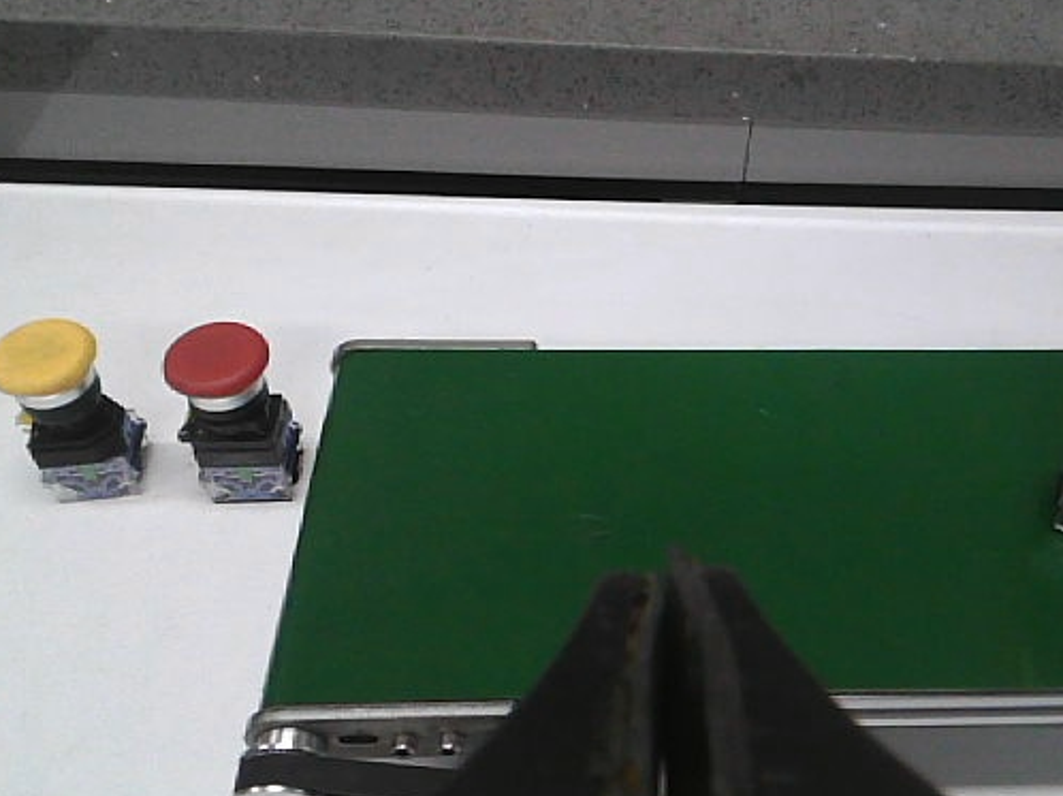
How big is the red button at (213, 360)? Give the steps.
Actual span ≈ 3.7 cm
Endpoints: (165, 360), (267, 360)
Span in the image = 267 − 165 = 102 px
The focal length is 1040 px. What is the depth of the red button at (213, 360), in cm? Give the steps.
Distance from the camera = focal length × actual span / span in the image = 1040 × 3.7 / 102 = 37.7 cm
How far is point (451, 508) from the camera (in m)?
0.365
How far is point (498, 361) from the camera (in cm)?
41.4
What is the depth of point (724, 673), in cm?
9.2
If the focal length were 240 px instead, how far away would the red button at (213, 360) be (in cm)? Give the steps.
Distance from the camera = focal length × actual span / span in the image = 240 × 3.7 / 102 = 8.7 cm
